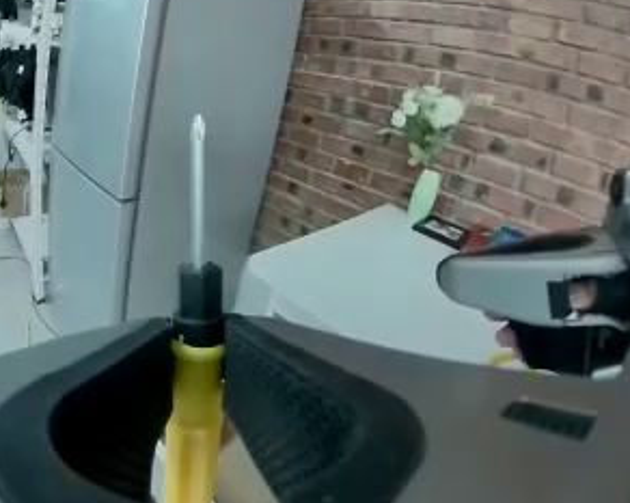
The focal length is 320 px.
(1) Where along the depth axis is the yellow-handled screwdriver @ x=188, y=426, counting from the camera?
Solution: 11.6 cm.
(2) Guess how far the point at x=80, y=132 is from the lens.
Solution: 62.6 cm.
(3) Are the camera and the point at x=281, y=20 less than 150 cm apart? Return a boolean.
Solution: True
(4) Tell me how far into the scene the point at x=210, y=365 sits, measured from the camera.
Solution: 11.0 cm.
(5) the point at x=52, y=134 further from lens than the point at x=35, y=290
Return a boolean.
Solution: False
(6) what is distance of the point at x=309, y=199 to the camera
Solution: 106.3 cm.
